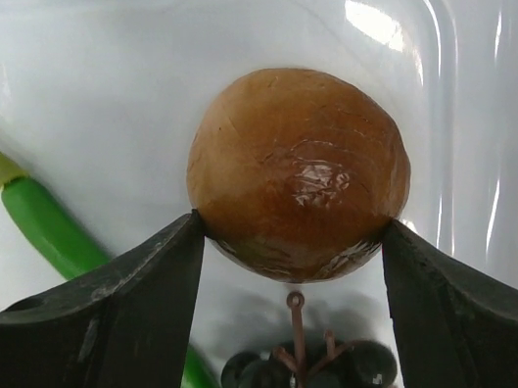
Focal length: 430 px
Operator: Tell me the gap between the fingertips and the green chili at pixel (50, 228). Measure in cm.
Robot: 8.6
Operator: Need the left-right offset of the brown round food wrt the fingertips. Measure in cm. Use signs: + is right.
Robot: +0.2
